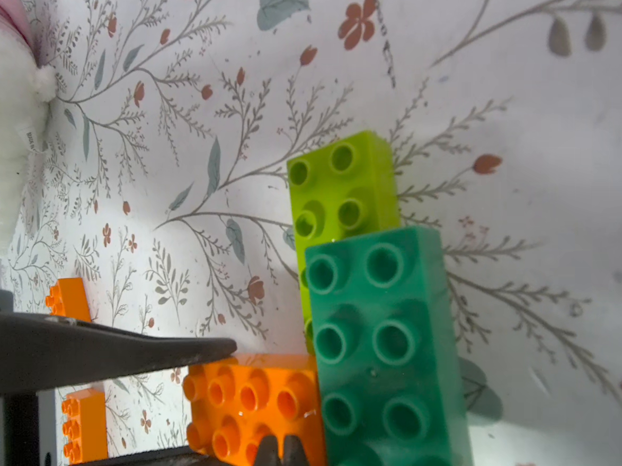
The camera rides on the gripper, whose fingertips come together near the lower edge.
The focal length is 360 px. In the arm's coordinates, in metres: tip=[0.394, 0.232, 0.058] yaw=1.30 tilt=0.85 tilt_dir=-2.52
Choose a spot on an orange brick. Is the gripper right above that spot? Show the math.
Orange brick: pixel (251, 402)
Going straight down, the gripper lands at: (370, 408)
Error right in the image ≈ -0.014 m
Error up in the image ≈ 0.011 m
Image right, in the arm's axes = (cos(yaw), sin(yaw)) = (cos(1.30), sin(1.30)) = (0.267, 0.964)
Image up, in the arm's axes = (-sin(yaw), cos(yaw)) = (-0.964, 0.267)
Move = error right × image right + error up × image up = -0.014 × (0.267, 0.964) + 0.011 × (-0.964, 0.267) = (-0.014, -0.011) m
Target = tip + move = (0.394, 0.232) + (-0.014, -0.011) = (0.380, 0.221) m
Length of the move = √((-0.014)² + (-0.011)²) = 0.018 m
Lined up (within 0.02 m)? 0.018 < 0.02, so yes
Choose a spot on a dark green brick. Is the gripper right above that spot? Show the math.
Dark green brick: pixel (383, 374)
Going straight down, the gripper lands at: (370, 408)
Error right in the image ≈ 0.026 m
Error up in the image ≈ 0.026 m
Image right, in the arm's axes = (cos(yaw), sin(yaw)) = (cos(1.30), sin(1.30)) = (0.267, 0.964)
Image up, in the arm's axes = (-sin(yaw), cos(yaw)) = (-0.964, 0.267)
Move = error right × image right + error up × image up = 0.026 × (0.267, 0.964) + 0.026 × (-0.964, 0.267) = (-0.018, 0.032) m
Target = tip + move = (0.394, 0.232) + (-0.018, 0.032) = (0.376, 0.264) m
Length of the move = √((-0.018)² + 0.032²) = 0.037 m
Lined up (within 0.02 m)? 0.037 ≥ 0.02, so no
